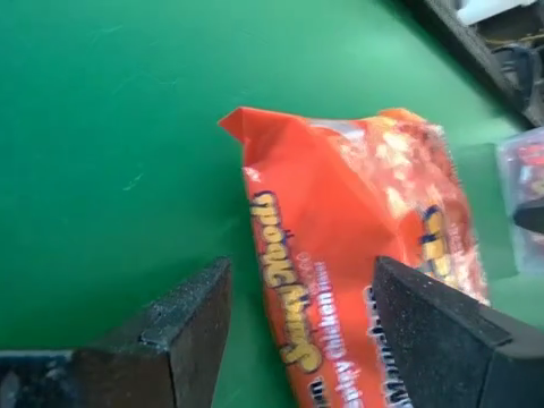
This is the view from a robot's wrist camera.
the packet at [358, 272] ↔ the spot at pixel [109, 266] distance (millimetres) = 69
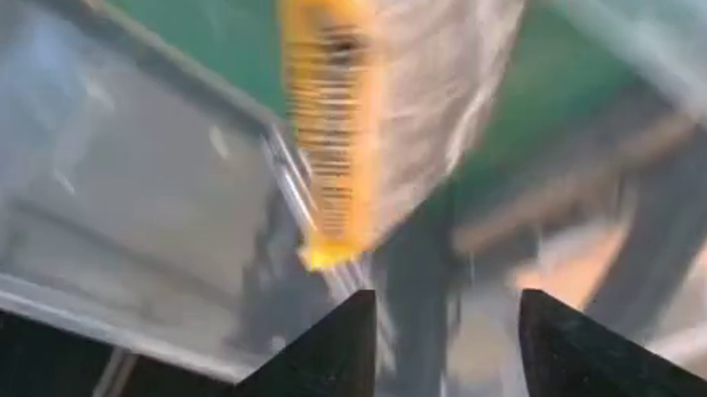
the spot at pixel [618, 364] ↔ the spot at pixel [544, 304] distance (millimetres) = 25
